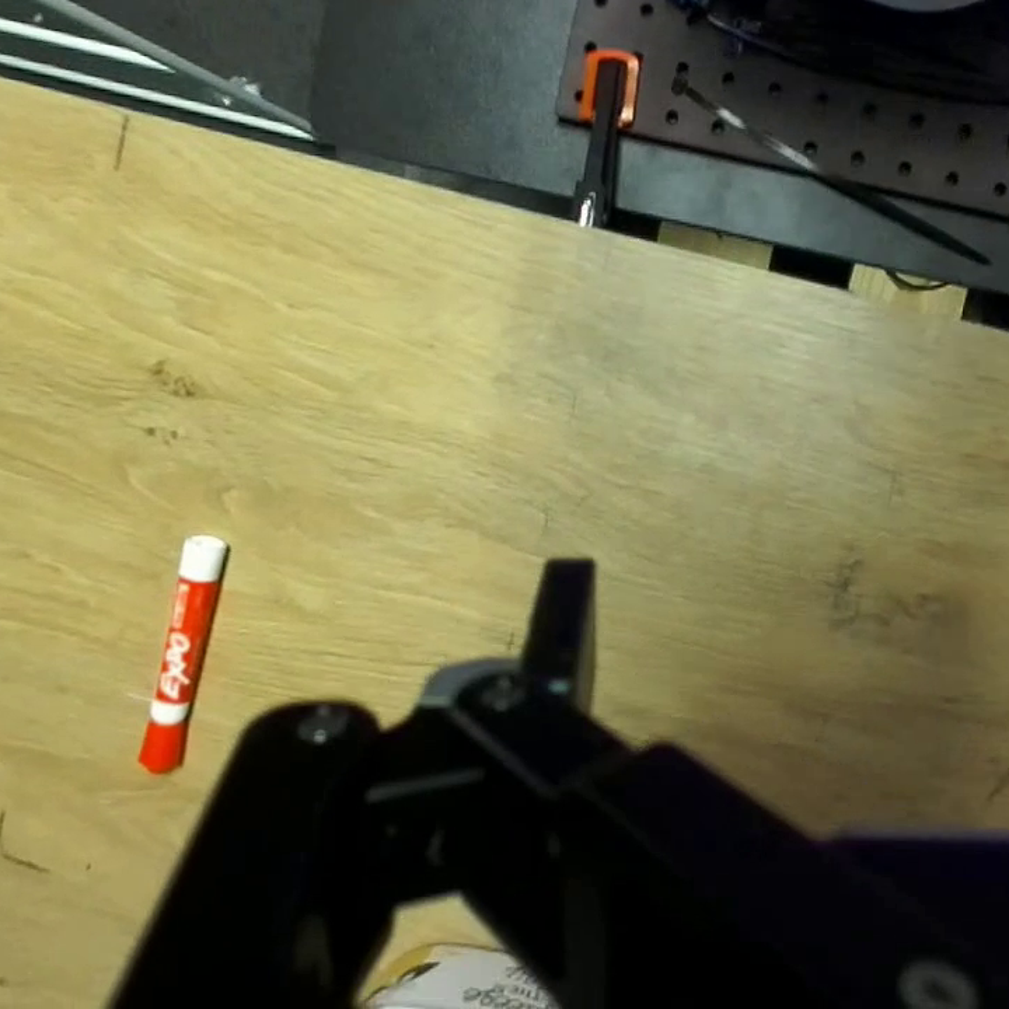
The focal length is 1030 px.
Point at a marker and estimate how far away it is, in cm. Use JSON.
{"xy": [182, 650], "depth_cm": 50.8}
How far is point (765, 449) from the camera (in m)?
0.472
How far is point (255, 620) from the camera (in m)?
0.506
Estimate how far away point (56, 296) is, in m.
0.490
